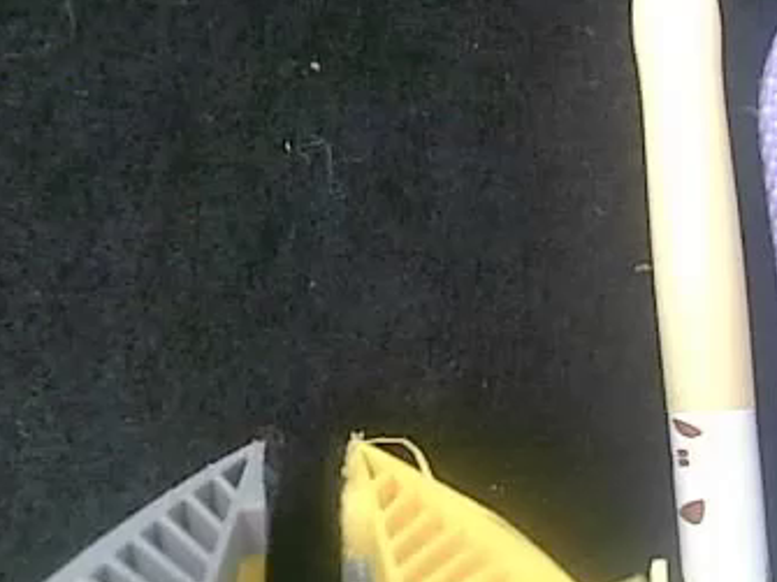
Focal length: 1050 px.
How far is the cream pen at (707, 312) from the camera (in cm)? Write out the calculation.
Actual size ≈ 1.2 cm
Endpoints: (658, 316), (748, 309)
Apparent size = √((748 - 658)² + (316 - 309)²) = 90 px
Depth = focal length · actual size / apparent size = 1050 · 1.2 / 90 = 14.0 cm
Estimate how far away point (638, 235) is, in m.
0.152
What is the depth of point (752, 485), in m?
0.142
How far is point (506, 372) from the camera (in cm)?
15.0
